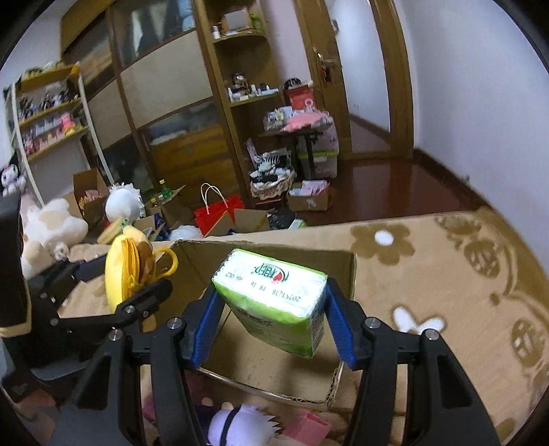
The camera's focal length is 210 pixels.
> Give the depth of the spot at column 204, row 122 relative to the camera. Answer in m. Tell me briefly.
It's 1.21 m away.
> What's the distance from my viewpoint to the spot at column 360, row 73, in m? Tell me briefly.
Estimated at 1.33 m.
> farther from camera: the spot at column 365, row 300 or the spot at column 184, row 175? Tell me briefly.
The spot at column 184, row 175, it's more distant.
> What's the camera depth reading for the spot at column 313, row 211, in m? Tell me briefly.
Roughly 1.24 m.
> What is the depth value of the spot at column 301, row 61, in m? Tell me briefly.
Looks like 1.29 m.
> Report the depth value at the spot at column 198, row 309. Answer in m. Tell me briefly.
Around 0.08 m.
> Next, the distance between the spot at column 204, row 122 and the spot at column 184, row 175. Answer in m. Tell me briefly.
Close to 0.42 m.
